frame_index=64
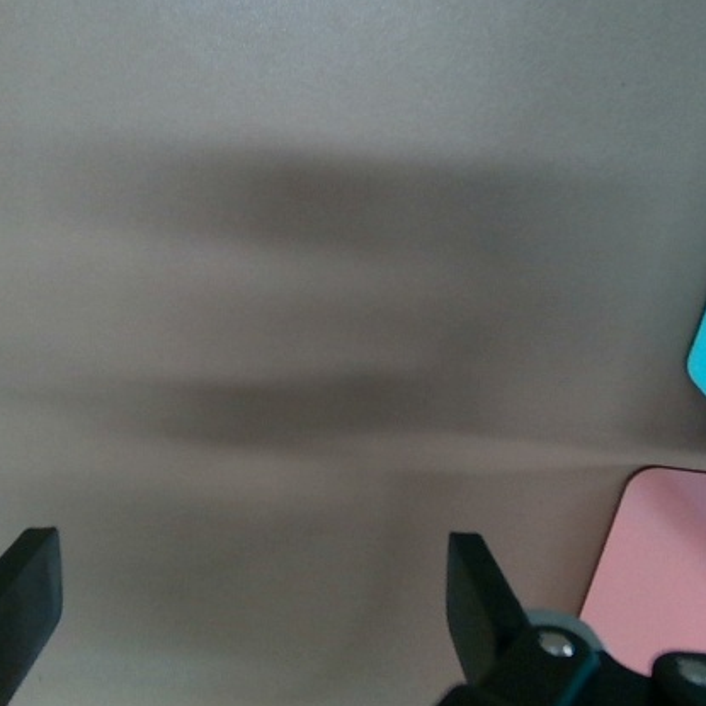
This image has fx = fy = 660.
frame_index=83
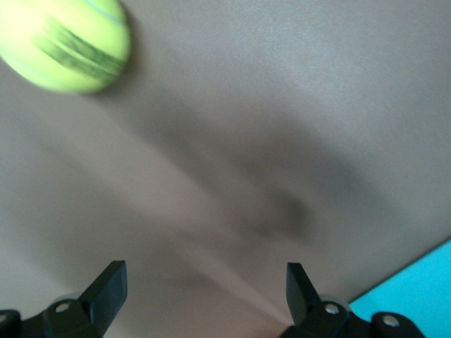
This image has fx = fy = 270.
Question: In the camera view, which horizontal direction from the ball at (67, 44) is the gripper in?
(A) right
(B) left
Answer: (A)

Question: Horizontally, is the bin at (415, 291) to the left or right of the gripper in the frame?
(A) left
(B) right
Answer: (B)

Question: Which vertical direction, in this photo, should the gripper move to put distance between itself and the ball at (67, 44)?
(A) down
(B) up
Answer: (A)

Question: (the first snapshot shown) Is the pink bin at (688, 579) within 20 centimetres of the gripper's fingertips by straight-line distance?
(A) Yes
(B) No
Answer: (A)

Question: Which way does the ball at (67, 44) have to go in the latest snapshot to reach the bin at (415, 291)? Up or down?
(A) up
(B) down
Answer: (B)

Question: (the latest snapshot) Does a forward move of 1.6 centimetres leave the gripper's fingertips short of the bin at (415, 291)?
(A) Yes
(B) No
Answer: (A)

